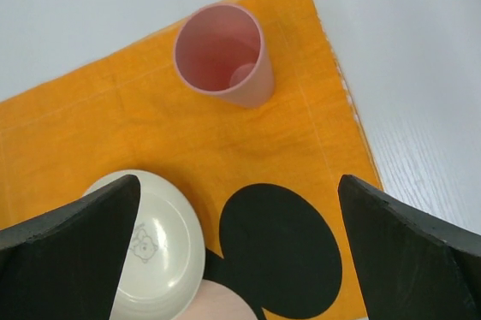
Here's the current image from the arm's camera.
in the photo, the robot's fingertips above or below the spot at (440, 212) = above
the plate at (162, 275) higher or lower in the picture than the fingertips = lower
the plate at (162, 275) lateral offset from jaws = 10.4 cm to the left
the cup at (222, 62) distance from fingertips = 27.0 cm
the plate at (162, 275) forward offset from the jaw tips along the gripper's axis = 5.5 cm
